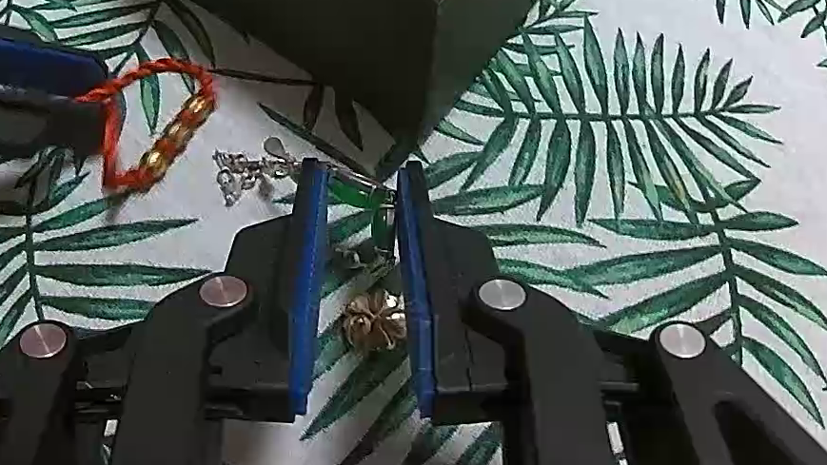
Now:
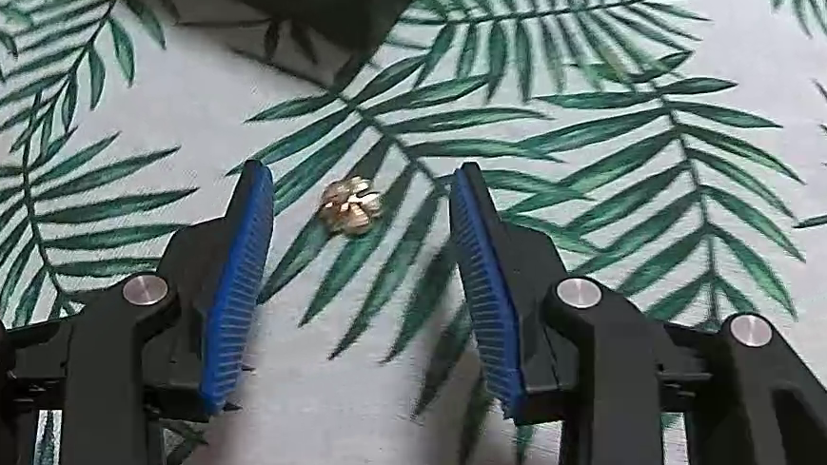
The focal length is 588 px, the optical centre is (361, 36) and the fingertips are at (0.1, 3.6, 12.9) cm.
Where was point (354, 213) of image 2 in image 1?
[375, 332]
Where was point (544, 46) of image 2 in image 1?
[609, 157]
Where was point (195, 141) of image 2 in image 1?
[214, 215]
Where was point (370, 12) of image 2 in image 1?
[427, 96]
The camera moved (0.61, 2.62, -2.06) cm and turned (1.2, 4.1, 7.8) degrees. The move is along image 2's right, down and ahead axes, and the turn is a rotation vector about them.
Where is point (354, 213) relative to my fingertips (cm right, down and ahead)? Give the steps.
In image 1: (375, 332)
Lens distortion: too large to triangulate
Depth by eye ≈ 14.4 cm
Right of the camera ≈ -0.2 cm
Down from the camera ≈ 4.5 cm
From the fingertips = (right, down, depth) − fingertips = (-0.2, 4.5, 14.4) − (0.1, 3.6, 12.9) = (-0.3, 0.9, 1.5) cm
Is that point where the fingertips would close? maybe
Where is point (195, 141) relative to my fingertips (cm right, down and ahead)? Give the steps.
In image 1: (214, 215)
Lens distortion: small
Corrected for the turn = (214, 215) rotated by (-1.2, -4.1, -7.8) degrees = (195, 254)
Shift in y = 254 − 141 = 113 px
Pixels from centre = 254 − 36 = 218 px
Depth = (focal length × move down − pixels from centre × move ahead) / shift = (588 × 2.62 − 218 × (-2.06)) / 113 = (1540.56 − (-449.08)) / 113 = 1989.64 / 113 = 17.6 cm
Right of the camera ≈ -5.2 cm
Down from the camera ≈ 3.3 cm
From the fingertips = (right, down, depth) − fingertips = (-5.2, 3.3, 17.6) − (0.1, 3.6, 12.9) = (-5.3, -0.3, 4.7) cm
Is that point where the fingertips would close? no
